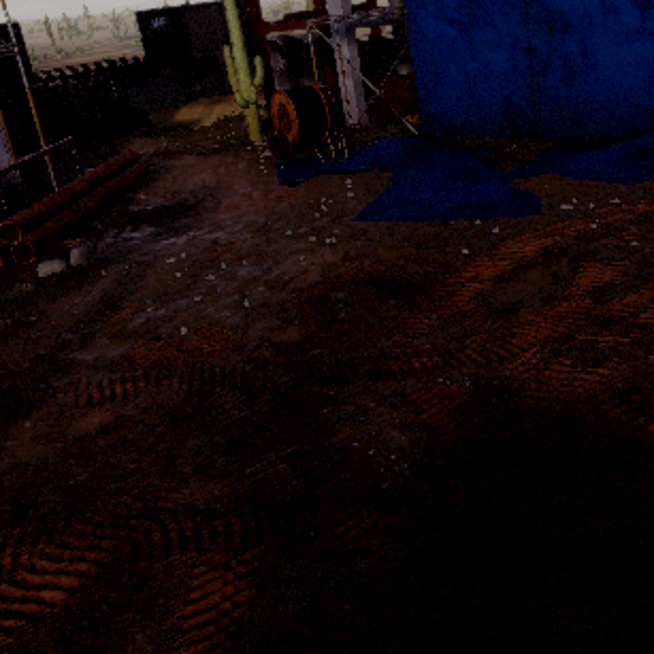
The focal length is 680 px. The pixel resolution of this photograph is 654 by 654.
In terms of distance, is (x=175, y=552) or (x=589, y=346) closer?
(x=175, y=552)

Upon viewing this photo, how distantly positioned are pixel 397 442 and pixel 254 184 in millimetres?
12460

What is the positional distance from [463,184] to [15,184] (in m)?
12.2

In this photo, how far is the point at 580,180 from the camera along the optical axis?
1447 cm

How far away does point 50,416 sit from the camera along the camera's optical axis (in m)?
9.68

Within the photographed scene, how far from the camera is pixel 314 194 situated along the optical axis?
55.5 feet

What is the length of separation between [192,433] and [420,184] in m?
9.18

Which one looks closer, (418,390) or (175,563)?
(175,563)

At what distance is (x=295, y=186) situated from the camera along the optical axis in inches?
701

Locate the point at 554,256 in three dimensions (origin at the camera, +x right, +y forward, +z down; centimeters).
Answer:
(388, 1109, -119)

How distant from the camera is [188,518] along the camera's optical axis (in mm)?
7450

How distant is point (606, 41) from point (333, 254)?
9.84 metres

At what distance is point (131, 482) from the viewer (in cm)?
820

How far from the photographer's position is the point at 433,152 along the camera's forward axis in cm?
1853

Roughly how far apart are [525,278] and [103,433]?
20.8 feet

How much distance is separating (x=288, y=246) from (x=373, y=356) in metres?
5.06

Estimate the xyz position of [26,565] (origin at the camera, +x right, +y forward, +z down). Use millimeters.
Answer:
(-2589, 7257, 2012)

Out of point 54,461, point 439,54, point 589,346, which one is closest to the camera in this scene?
point 589,346

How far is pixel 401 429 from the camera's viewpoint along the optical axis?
8039 millimetres

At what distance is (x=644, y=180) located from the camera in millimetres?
13415

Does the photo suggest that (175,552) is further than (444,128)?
No

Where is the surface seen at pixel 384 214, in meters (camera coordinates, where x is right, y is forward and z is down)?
(1.29, 14.56, -2.49)

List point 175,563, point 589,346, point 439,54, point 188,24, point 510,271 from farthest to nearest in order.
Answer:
point 188,24 > point 439,54 > point 510,271 > point 589,346 > point 175,563
